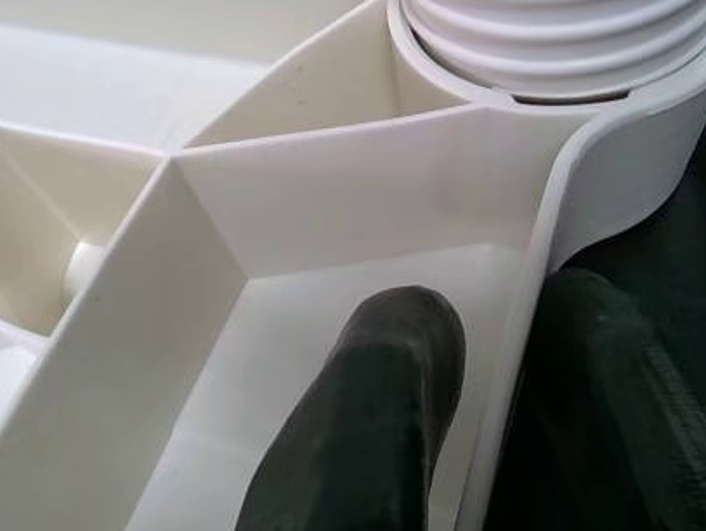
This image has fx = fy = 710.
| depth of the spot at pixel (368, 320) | 8.7 cm |
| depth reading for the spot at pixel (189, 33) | 17.4 cm |
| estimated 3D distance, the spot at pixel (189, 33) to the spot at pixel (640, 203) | 11.7 cm |
